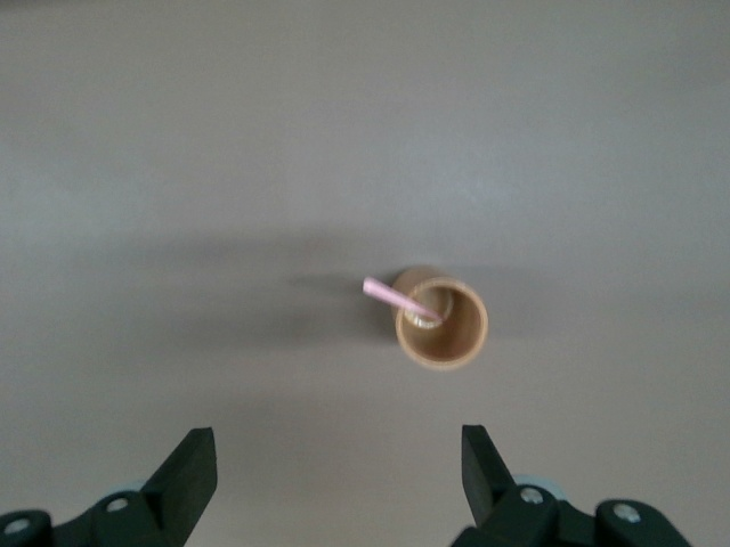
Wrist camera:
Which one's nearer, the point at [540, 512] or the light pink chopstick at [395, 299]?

The point at [540, 512].

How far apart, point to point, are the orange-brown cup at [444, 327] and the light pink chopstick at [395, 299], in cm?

Roughly 14.6cm.

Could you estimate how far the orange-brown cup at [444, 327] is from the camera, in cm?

Roughly 48.3cm.

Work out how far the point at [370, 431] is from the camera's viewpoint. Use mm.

Roughly 540mm.

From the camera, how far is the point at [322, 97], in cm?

Roughly 48.4cm.

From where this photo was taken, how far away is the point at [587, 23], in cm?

Roughly 46.7cm.

